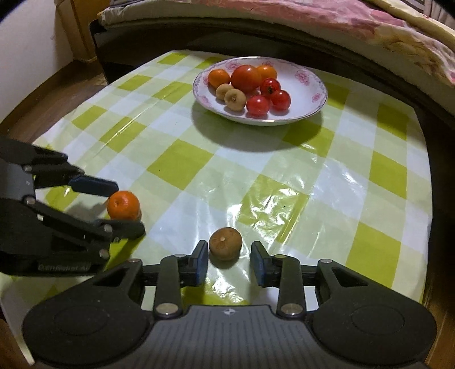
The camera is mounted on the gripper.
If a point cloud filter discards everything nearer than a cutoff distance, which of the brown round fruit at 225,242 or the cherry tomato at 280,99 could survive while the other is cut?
The cherry tomato.
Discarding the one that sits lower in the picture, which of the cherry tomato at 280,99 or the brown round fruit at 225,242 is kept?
The cherry tomato.
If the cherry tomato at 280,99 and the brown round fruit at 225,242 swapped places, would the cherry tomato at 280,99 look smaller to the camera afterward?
No.
